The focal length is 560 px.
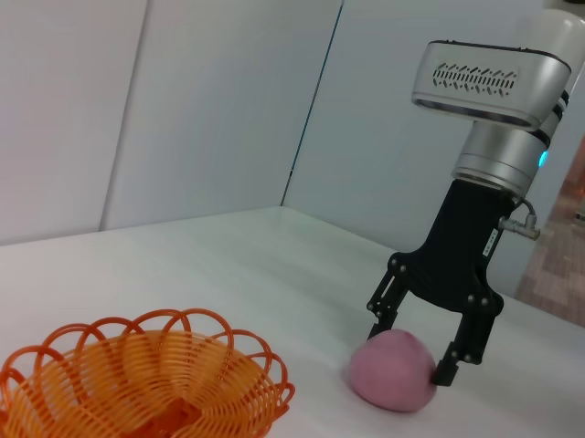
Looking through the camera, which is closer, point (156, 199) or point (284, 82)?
point (156, 199)

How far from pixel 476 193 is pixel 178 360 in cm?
23.2

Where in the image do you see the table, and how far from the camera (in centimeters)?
(302,319), 51.4 centimeters

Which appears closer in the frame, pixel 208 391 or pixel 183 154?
pixel 208 391

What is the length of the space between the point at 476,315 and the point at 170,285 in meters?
0.264

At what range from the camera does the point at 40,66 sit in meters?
0.460

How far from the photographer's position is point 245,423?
12.09 inches

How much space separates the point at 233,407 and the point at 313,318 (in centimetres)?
20.9

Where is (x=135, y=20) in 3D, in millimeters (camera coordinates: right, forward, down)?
(-142, 529, -190)

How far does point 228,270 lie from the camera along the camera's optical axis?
1.907 feet

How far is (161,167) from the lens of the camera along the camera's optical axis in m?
0.636

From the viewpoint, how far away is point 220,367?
357 mm

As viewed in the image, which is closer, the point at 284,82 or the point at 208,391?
the point at 208,391

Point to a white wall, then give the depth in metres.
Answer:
(184,109), 0.634 metres

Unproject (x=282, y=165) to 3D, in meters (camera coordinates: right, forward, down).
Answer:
(-0.006, 0.893, -0.090)

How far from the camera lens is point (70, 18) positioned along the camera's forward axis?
0.468 metres

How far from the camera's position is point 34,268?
0.460 meters

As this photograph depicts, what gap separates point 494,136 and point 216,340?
0.237 m

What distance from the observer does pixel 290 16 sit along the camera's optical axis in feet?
2.484
